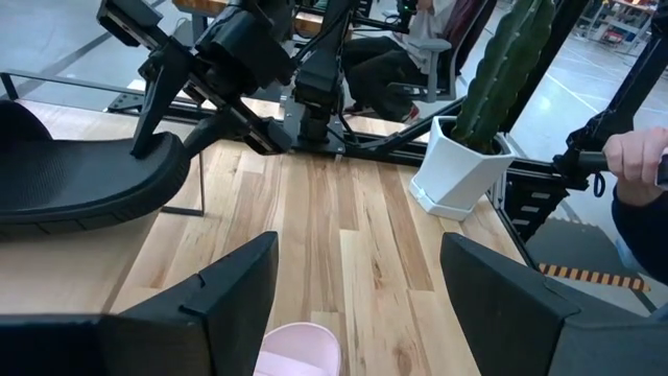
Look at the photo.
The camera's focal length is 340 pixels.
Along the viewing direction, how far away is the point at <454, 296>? 97 mm, roughly.
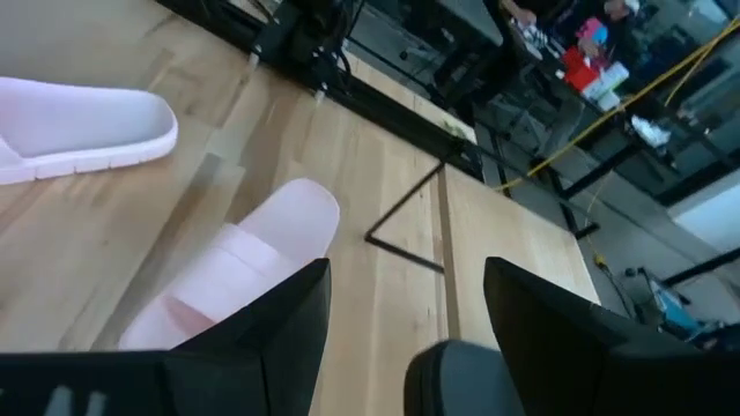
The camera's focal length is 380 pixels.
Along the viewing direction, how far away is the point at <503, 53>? 2618 mm, roughly.
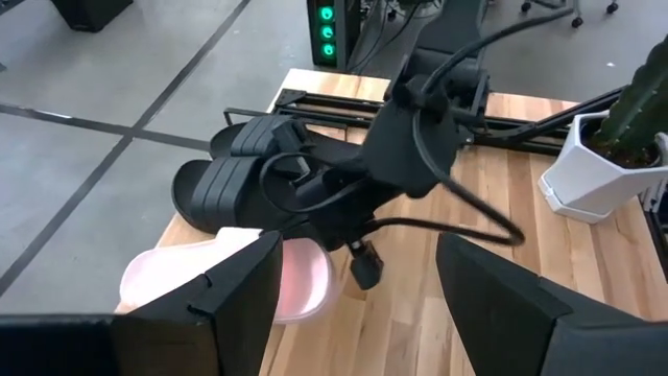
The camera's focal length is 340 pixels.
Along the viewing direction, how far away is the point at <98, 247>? 1612 mm, roughly.
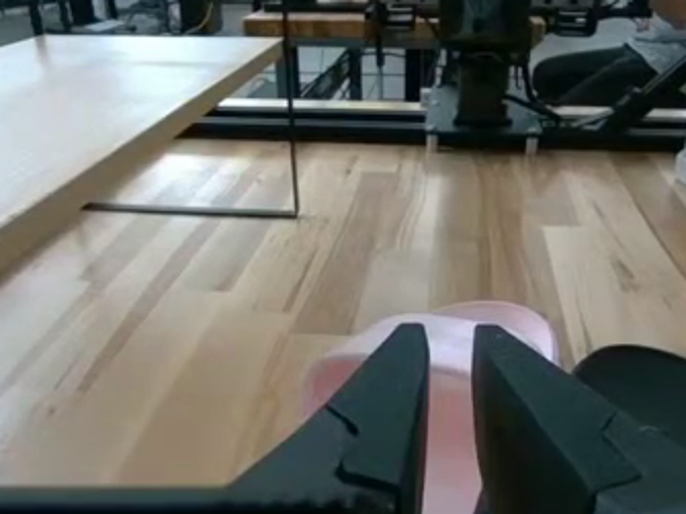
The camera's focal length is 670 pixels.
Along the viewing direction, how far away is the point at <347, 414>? 74 mm, roughly.
